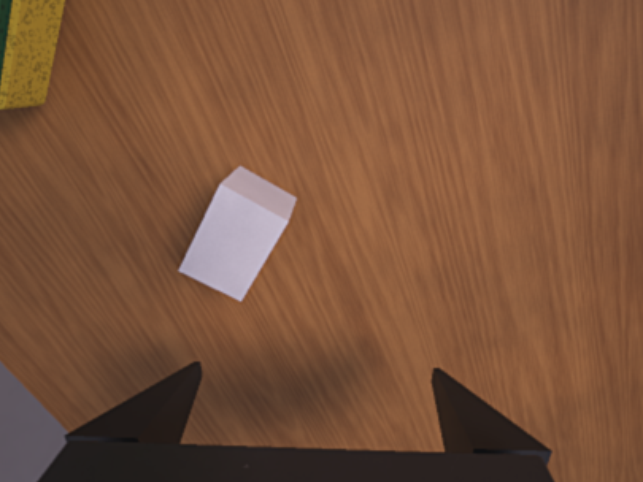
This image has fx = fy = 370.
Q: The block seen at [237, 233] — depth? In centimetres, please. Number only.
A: 13.3
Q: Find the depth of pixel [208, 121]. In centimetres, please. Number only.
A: 14.2
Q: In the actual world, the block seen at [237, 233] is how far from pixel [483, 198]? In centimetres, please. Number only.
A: 10.0
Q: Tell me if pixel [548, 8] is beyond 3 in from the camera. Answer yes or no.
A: Yes.
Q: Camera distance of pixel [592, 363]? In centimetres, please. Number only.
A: 18.2
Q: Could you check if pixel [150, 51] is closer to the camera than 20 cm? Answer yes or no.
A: Yes.
